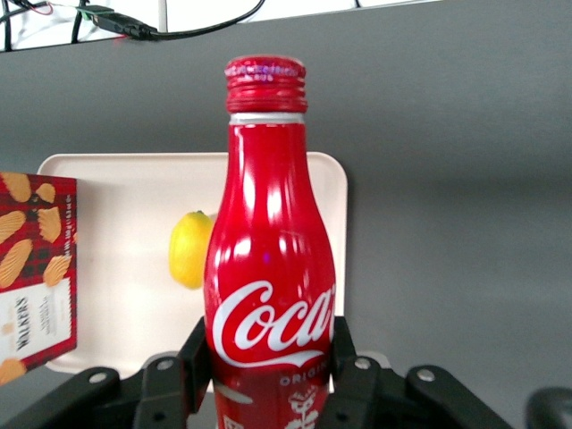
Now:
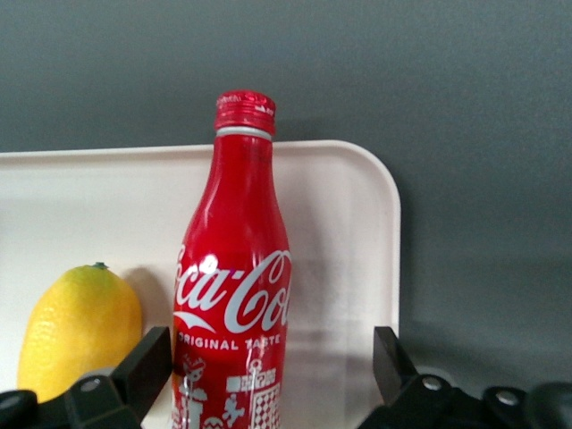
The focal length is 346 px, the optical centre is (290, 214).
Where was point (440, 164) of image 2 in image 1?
[365, 164]
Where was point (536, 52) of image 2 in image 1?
[412, 109]
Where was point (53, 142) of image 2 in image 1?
[154, 146]
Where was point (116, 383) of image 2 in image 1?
on the gripper
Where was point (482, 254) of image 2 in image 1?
[383, 207]
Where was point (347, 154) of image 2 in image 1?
[320, 158]
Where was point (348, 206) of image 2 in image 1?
[321, 184]
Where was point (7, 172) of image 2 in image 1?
[126, 163]
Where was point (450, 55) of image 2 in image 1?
[372, 108]
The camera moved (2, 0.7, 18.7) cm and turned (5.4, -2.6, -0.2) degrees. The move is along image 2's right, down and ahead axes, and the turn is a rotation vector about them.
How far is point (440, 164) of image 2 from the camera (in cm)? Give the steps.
Match in image 1: (365, 164)
Lens distortion: small
Without the rotation = (365, 164) rotated by (-5.4, 2.6, 0.2) degrees = (381, 197)
Parallax in x = 381 − 440 = -59 px
Pixels from centre = 381 − 290 = 91 px
Depth = (focal length × move right − pixels from centre × move ahead) ÷ parallax = (346 × 2 − 91 × 18.7) ÷ (-59) = (692 − 1701.7) ÷ (-59) = -1009.7 ÷ (-59) = 17.1 cm
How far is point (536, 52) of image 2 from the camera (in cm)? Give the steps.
Match in image 1: (412, 109)
Lens distortion: small
Without the rotation = (412, 109) rotated by (-5.4, 2.6, 0.2) degrees = (427, 143)
Parallax in x = 427 − 536 = -109 px
Pixels from centre = 427 − 290 = 137 px
Depth = (focal length × move right − pixels from centre × move ahead) ÷ parallax = (346 × 2 − 137 × 18.7) ÷ (-109) = (692 − 2561.9) ÷ (-109) = -1869.9 ÷ (-109) = 17.2 cm
